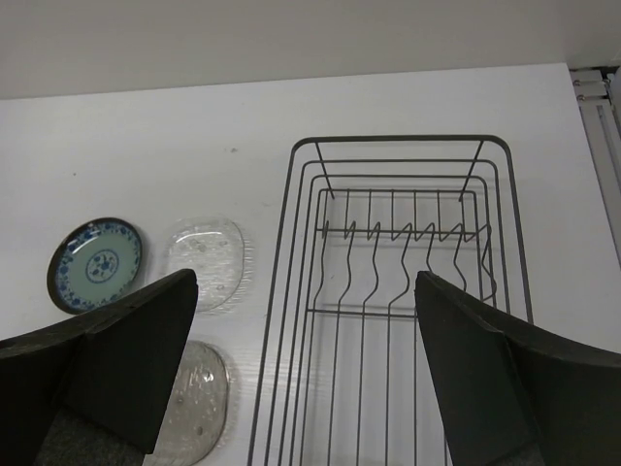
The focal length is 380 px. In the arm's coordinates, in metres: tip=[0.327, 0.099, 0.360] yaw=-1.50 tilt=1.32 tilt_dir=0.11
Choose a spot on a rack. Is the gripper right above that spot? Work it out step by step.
Rack: pixel (380, 209)
Going straight down, the gripper lands at: (366, 369)
Gap right in the image ≈ 0.031 m
Gap up in the image ≈ 0.212 m
Image right, in the arm's axes = (cos(yaw), sin(yaw)) = (cos(-1.50), sin(-1.50)) = (0.071, -0.997)
Image up, in the arm's axes = (-sin(yaw), cos(yaw)) = (0.997, 0.071)
Move = gap right × image right + gap up × image up = 0.031 × (0.071, -0.997) + 0.212 × (0.997, 0.071) = (0.214, -0.016) m
New position = tip + move = (0.327, 0.099) + (0.214, -0.016) = (0.541, 0.083) m
Length of the move = √(0.214² + (-0.016)²) = 0.215 m
Lined up (within 0.02 m)? 0.215 ≥ 0.02, so no
